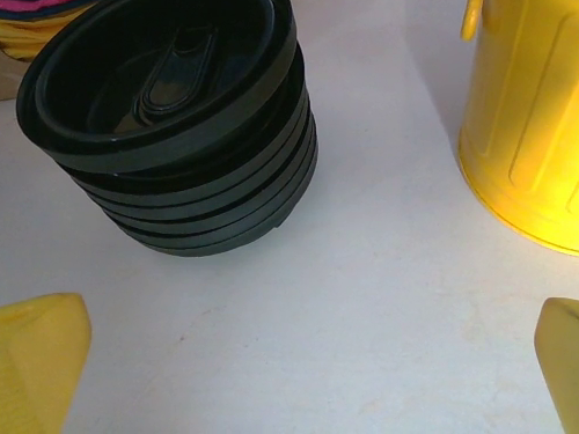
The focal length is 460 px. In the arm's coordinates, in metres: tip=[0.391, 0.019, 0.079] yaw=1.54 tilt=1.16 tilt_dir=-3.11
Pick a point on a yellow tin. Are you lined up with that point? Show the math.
Yellow tin: at (576, 75)
Spot straight below the gripper: (338, 392)
Offset right in the picture ≈ 0.067 m
Offset up in the picture ≈ 0.053 m
Picture right, in the arm's axes = (cos(yaw), sin(yaw)) = (cos(1.54), sin(1.54)) = (0.031, 1.000)
Picture up, in the arm's axes = (-sin(yaw), cos(yaw)) = (-1.000, 0.031)
Move = offset right × picture right + offset up × picture up = 0.067 × (0.031, 1.000) + 0.053 × (-1.000, 0.031) = (-0.051, 0.069) m
Goal = tip + move = (0.391, 0.019) + (-0.051, 0.069) = (0.340, 0.088) m
Length of the move = √((-0.051)² + 0.069²) = 0.086 m
Lined up (within 0.02 m)? 0.086 ≥ 0.02, so no
